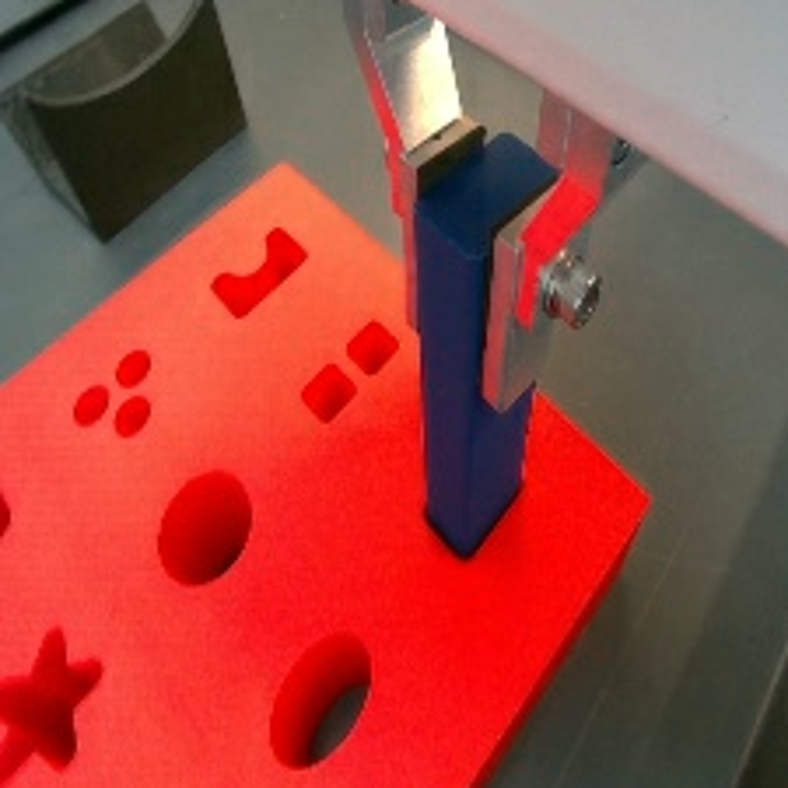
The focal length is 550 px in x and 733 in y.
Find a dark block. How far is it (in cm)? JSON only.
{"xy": [124, 124], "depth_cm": 32.8}
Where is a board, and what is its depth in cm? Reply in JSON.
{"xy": [530, 576], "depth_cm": 19.7}
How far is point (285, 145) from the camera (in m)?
0.380
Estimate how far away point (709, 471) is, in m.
0.264
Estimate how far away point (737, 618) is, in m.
0.235
